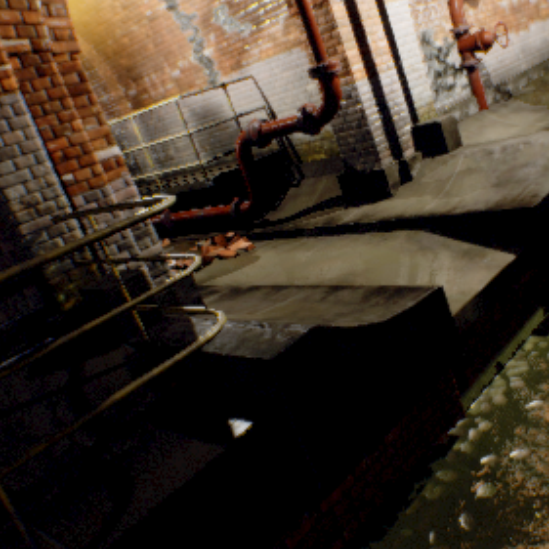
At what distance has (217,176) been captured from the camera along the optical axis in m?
9.47

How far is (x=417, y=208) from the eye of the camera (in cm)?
705

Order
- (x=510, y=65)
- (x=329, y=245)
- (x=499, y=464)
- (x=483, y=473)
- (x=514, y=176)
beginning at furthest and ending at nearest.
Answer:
(x=510, y=65) > (x=329, y=245) > (x=514, y=176) > (x=499, y=464) > (x=483, y=473)

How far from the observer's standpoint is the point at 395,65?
778 centimetres

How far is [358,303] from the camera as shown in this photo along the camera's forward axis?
4.92 metres

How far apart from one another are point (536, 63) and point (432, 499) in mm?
8451

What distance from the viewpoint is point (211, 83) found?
10.6 metres

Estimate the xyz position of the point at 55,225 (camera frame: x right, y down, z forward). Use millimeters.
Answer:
(-1621, -397, 5156)

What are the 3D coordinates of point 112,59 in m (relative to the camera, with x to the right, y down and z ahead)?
(-2.93, -4.07, 12.21)

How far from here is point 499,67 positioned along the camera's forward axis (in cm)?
947

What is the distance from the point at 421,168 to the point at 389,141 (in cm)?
54

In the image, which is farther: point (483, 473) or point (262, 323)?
point (483, 473)

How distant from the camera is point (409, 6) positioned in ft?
26.5

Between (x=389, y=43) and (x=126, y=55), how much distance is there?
5941 mm

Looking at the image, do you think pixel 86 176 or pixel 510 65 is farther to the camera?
pixel 510 65

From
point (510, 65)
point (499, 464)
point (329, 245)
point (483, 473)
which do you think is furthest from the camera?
point (510, 65)

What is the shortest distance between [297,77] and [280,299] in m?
4.62

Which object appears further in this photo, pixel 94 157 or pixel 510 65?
pixel 510 65

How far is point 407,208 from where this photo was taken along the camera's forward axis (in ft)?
23.6

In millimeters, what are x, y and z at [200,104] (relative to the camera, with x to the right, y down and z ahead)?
(-1210, -2995, 11132)

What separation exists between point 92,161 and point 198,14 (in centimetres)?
547

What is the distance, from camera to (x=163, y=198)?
3784mm

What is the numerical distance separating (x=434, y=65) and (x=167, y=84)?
519 centimetres
